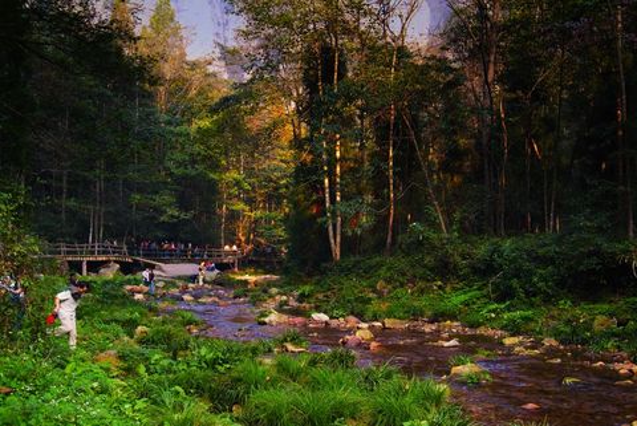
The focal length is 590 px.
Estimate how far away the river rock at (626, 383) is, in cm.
1083.6
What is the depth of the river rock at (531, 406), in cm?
954.7
